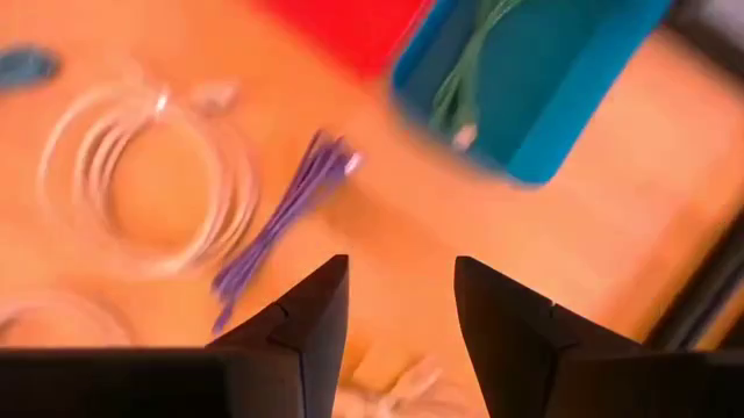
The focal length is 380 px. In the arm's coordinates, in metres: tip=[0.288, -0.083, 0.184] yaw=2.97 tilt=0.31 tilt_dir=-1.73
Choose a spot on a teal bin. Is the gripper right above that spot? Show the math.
Teal bin: at (562, 44)
Spot straight below the gripper: (385, 219)
Gap right in the picture ≈ 0.144 m
Gap up in the picture ≈ 0.143 m
Picture right, in the arm's axes = (cos(yaw), sin(yaw)) = (cos(2.97), sin(2.97)) = (-0.985, 0.171)
Picture up, in the arm's axes = (-sin(yaw), cos(yaw)) = (-0.171, -0.985)
Move = gap right × picture right + gap up × picture up = 0.144 × (-0.985, 0.171) + 0.143 × (-0.171, -0.985) = (-0.166, -0.116) m
Target = tip + move = (0.288, -0.083) + (-0.166, -0.116) = (0.122, -0.199) m
Distance to move = √((-0.166)² + (-0.116)²) = 0.203 m
Lined up (within 0.02 m)? 0.203 ≥ 0.02, so no
